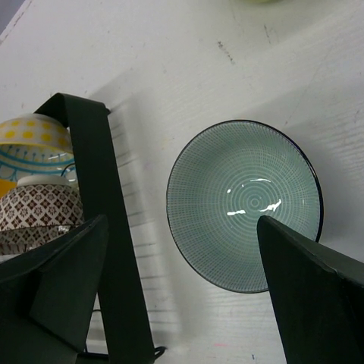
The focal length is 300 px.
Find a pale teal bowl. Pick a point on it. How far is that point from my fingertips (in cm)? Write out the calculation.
Where the fingertips would meet: at (182, 222), depth ~ 14.9 cm
Pale teal bowl: at (243, 204), depth ~ 24.5 cm
Forward = object depth - fingertip depth = 24.5 - 14.9 = 9.6 cm
Right of the fingertips ~ 5.0 cm
Down from the fingertips ~ -0.3 cm
Total distance = sqrt(forward**2 + right**2 + down**2) = sqrt(9.6**2 + 5.0**2 + (-0.3)**2) = 10.8 cm
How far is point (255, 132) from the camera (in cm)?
19.4
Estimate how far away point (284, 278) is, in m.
0.110
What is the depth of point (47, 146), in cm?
28.6
